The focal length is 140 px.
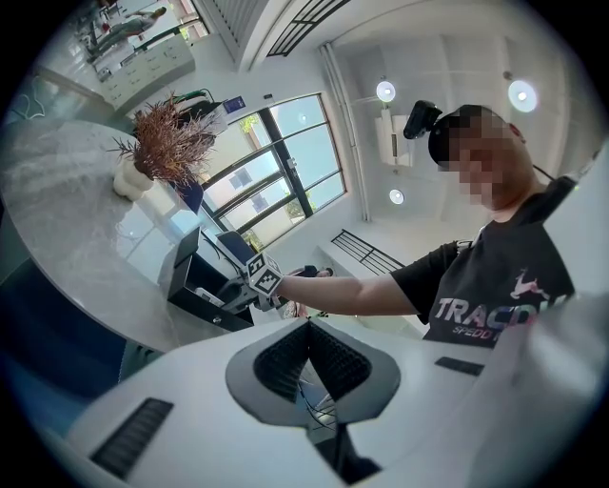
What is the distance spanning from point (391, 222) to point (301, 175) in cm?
356.3

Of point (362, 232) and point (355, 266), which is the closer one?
point (355, 266)

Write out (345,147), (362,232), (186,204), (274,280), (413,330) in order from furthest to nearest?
1. (362,232)
2. (345,147)
3. (413,330)
4. (186,204)
5. (274,280)

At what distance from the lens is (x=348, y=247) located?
195.69 inches

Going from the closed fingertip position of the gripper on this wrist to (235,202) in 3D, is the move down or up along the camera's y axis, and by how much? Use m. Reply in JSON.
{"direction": "up", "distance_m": 1.142}

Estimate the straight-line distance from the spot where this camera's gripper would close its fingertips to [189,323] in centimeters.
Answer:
29.9

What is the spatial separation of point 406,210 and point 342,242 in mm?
2620

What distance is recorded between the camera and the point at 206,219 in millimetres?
3143

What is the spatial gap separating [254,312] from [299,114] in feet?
14.69

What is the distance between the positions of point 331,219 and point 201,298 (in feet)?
16.05

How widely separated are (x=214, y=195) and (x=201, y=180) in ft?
1.62

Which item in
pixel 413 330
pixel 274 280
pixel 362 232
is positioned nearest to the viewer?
pixel 274 280

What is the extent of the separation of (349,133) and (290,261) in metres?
4.42

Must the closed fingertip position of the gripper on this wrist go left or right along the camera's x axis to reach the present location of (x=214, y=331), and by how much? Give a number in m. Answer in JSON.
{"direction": "left", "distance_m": 0.231}

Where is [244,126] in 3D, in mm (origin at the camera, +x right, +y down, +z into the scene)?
(-1484, -2780, 2657)

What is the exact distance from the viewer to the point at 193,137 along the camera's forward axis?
226mm

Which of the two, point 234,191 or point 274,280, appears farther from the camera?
point 234,191

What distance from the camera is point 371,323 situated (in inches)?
169.38

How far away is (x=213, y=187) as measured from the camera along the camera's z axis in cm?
301.4

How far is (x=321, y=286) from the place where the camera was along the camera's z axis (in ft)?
1.25

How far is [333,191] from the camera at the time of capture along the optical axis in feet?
15.78

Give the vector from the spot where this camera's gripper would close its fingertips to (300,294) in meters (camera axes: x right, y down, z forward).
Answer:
(-0.027, 0.085, 0.275)

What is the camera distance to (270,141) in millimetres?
3138

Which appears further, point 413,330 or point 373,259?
point 373,259

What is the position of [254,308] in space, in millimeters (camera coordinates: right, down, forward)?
(-246, 300, 618)

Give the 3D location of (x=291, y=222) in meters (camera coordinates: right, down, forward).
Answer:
(-0.501, -0.702, 4.587)

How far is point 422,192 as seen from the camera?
3506 millimetres
